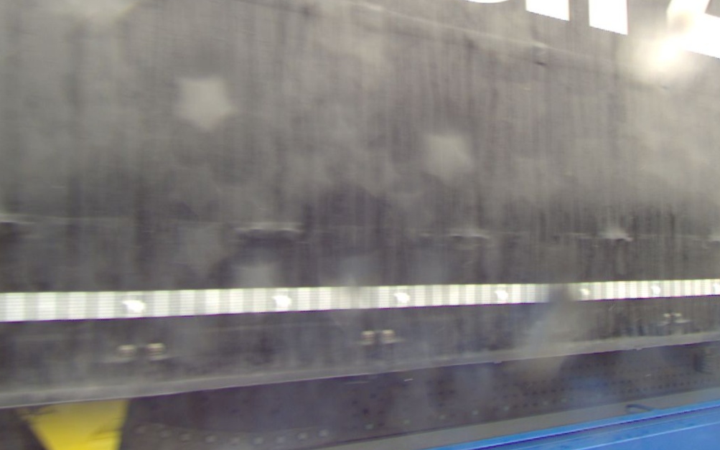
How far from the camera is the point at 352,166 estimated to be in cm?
169

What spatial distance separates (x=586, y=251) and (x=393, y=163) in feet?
2.31

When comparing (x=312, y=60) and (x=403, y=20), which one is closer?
(x=312, y=60)

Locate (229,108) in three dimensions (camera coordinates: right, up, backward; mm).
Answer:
(-289, 249, -1563)

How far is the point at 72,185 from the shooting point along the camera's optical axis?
1.39 m

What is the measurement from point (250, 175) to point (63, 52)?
17.5 inches

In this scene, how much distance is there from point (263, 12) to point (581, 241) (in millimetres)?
1106

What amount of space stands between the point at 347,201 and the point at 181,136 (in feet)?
1.39

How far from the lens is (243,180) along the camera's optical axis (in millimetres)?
1574

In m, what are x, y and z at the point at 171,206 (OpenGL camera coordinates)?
(-0.39, 0.04, -1.47)

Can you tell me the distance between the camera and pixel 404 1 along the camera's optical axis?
180cm

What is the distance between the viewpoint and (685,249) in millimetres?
2363

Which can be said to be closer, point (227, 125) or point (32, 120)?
point (32, 120)

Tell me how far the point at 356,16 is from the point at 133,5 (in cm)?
50

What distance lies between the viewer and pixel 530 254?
1.95 m

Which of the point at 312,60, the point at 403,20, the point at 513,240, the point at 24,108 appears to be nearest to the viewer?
the point at 24,108

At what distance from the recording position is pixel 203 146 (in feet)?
4.95

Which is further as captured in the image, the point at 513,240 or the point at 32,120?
the point at 513,240

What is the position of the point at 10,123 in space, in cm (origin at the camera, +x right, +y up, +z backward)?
(-65, 18, -132)

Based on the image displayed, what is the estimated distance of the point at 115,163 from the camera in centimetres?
142

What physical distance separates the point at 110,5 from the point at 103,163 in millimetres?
306

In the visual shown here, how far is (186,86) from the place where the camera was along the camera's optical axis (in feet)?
4.86

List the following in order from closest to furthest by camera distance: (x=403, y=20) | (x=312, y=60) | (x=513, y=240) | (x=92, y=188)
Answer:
(x=92, y=188), (x=312, y=60), (x=403, y=20), (x=513, y=240)
